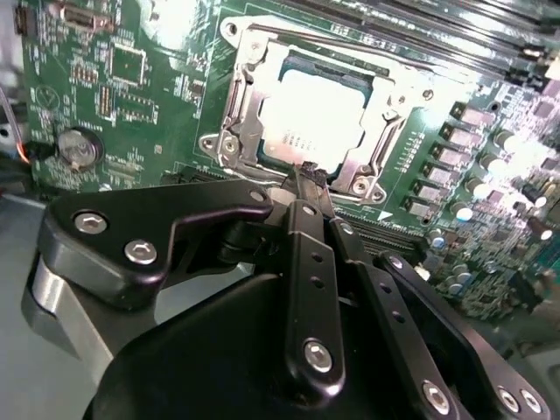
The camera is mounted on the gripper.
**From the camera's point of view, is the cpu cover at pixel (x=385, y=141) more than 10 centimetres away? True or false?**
true

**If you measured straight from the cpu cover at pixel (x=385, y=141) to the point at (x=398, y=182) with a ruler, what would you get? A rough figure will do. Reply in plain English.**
My estimate is 3 centimetres.

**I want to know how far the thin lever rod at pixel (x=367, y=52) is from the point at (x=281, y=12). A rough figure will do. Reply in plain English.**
My estimate is 4 centimetres.

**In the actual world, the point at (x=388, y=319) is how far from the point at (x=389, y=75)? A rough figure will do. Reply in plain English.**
Somewhere around 12 centimetres.

